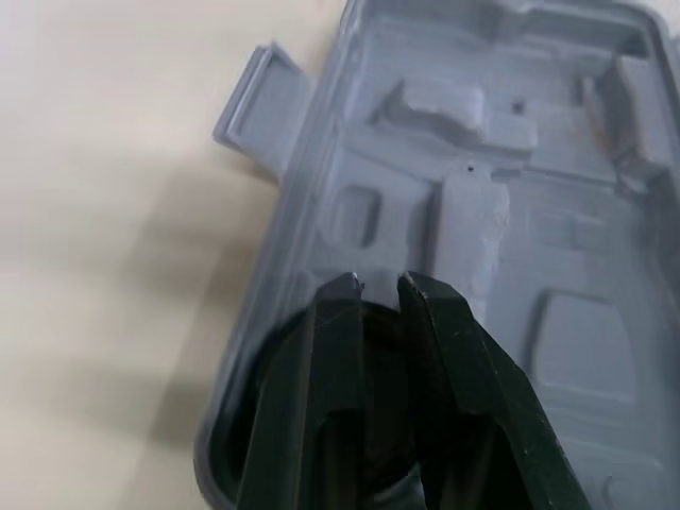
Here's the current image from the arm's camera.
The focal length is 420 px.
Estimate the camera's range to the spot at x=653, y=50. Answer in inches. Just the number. 6.1
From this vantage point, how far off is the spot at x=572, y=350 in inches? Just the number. 4.1
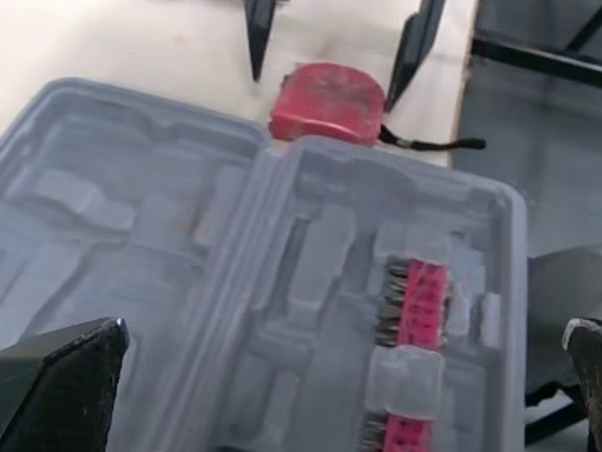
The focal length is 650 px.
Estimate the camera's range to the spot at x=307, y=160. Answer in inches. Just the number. 12.8
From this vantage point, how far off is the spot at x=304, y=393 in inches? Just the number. 9.7
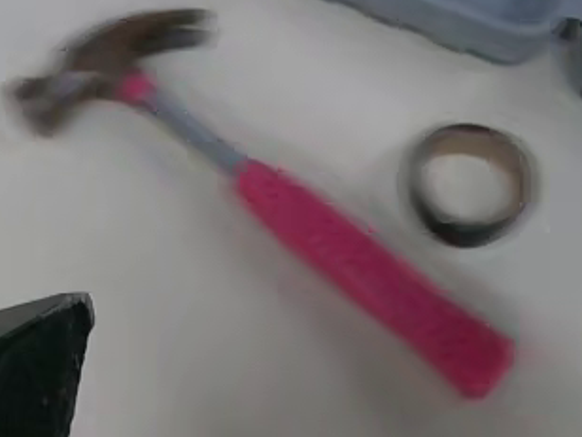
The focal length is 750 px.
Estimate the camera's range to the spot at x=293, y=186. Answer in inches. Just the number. 9.2
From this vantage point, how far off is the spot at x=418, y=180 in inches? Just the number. 9.8
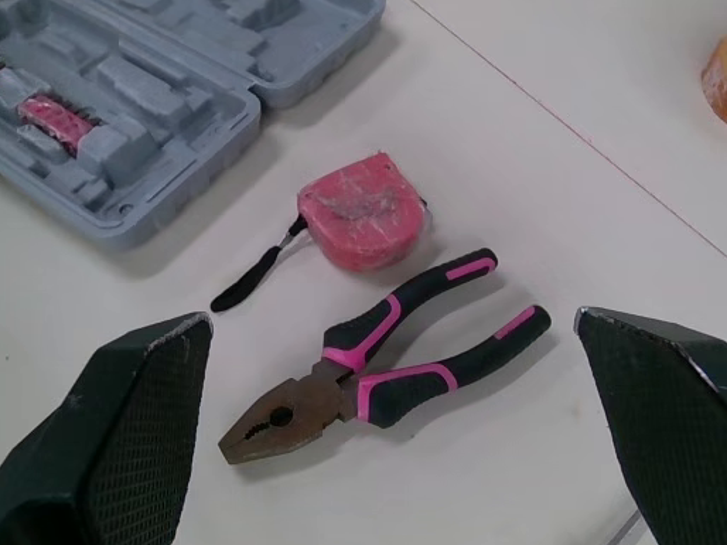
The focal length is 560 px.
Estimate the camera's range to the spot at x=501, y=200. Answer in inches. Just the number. 12.0
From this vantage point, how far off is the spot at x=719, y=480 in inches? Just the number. 2.6
